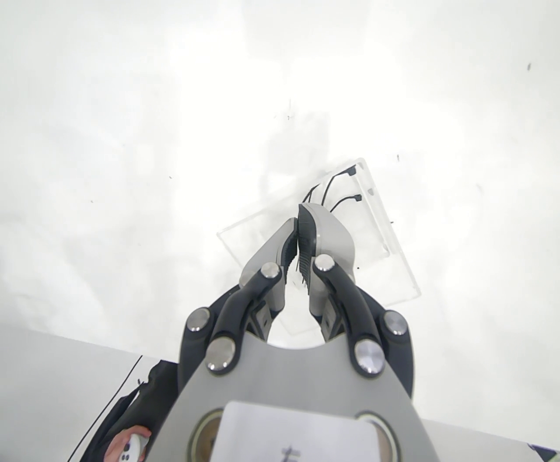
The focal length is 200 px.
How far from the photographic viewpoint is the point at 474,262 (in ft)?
0.50

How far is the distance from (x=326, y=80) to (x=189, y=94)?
0.296ft

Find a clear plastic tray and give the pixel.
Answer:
(390, 249)

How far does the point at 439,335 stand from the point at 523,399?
0.14 meters

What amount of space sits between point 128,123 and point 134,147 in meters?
0.02

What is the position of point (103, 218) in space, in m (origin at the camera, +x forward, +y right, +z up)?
(0.171, -0.169, -0.002)

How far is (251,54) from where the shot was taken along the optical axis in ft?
0.39

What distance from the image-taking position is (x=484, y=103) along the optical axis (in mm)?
115

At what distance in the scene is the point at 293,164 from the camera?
0.456 ft

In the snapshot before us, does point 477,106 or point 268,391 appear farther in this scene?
point 477,106

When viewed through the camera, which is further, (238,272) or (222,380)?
(238,272)

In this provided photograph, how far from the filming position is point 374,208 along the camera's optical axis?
145mm

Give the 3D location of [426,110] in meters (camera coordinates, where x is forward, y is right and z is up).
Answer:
(0.119, 0.079, 0.065)

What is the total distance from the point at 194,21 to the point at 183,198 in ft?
0.37

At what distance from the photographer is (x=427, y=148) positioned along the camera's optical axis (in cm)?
12.7

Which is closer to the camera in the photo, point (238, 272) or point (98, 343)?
point (238, 272)

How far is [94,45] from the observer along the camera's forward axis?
124 millimetres

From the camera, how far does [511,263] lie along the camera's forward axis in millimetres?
150

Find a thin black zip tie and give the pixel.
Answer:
(358, 198)
